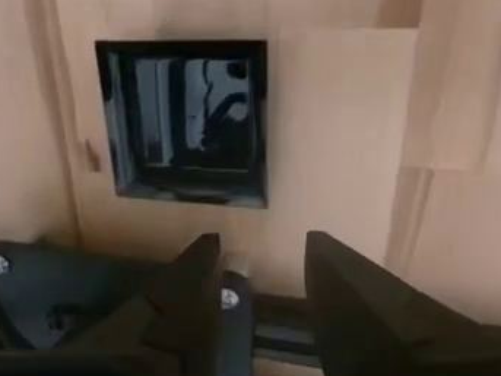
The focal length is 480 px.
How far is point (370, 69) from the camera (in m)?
0.164
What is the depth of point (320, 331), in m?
0.093
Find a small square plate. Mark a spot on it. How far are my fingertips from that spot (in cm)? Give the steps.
Where the fingertips would meet: at (266, 252), depth ≈ 10.9 cm
Small square plate: at (183, 122), depth ≈ 17.2 cm
Forward = object depth - fingertip depth = 17.2 - 10.9 = 6.3 cm
Right of the fingertips ≈ -2.4 cm
Down from the fingertips ≈ -3.6 cm
Distance = sqrt(forward^2 + right^2 + down^2) = sqrt(6.3^2 + (-2.4)^2 + (-3.6)^2) = 7.6 cm
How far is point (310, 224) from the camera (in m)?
0.193
